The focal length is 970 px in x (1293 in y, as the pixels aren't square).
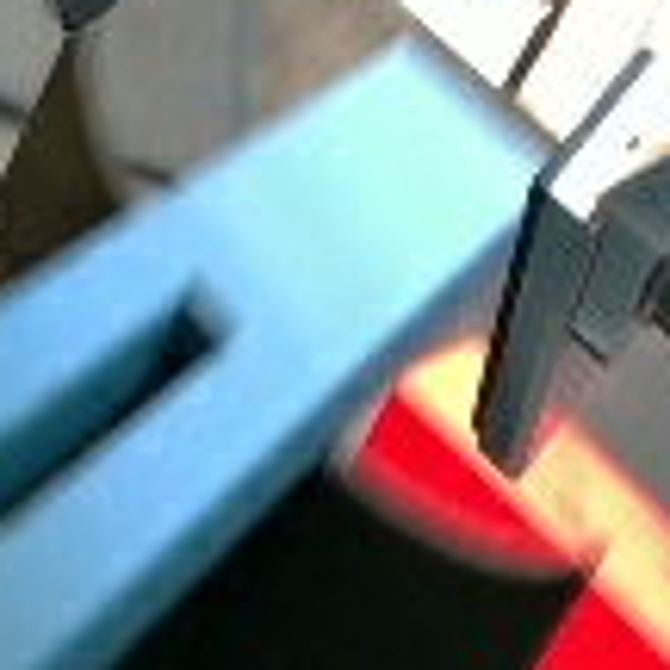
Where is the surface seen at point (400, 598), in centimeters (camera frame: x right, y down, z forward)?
(1.0, 3.1, 15.3)

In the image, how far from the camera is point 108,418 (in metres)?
0.145

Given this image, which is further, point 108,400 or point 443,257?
point 443,257

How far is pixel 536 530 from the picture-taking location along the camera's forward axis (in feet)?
0.952

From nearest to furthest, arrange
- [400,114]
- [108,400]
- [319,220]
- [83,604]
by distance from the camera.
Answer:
[83,604] → [108,400] → [319,220] → [400,114]

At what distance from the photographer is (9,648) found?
0.111 metres

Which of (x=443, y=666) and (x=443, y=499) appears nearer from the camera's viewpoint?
(x=443, y=666)

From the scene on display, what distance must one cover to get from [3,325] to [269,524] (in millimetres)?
50

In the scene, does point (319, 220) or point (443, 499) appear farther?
point (443, 499)

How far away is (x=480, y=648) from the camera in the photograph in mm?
148

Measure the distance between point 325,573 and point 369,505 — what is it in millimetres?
12

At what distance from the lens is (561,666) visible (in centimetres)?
28.9

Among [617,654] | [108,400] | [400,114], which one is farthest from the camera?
[617,654]

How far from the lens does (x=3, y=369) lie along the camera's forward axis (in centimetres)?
13.1

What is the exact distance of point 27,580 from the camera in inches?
4.55

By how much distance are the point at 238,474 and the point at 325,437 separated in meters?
0.019

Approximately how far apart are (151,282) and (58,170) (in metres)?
0.045

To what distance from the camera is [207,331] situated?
147 millimetres

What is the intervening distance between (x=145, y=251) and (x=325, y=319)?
0.096ft

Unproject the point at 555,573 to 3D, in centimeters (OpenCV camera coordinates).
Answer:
(3.2, 2.6, 14.5)

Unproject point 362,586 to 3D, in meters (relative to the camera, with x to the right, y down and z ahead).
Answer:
(0.004, 0.030, 0.155)

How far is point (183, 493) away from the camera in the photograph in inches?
5.10
